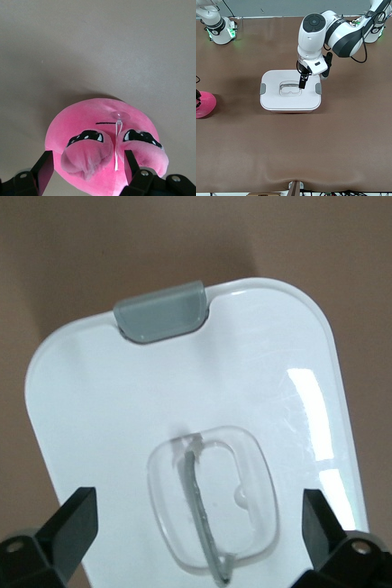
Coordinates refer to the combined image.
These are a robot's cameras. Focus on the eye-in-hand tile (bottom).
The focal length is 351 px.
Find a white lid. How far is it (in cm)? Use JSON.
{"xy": [201, 389], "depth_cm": 25.9}
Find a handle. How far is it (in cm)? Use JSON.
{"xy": [199, 510], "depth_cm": 27.9}
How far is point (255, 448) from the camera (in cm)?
27.4
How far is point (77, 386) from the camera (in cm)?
25.3
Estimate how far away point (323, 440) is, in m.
0.28
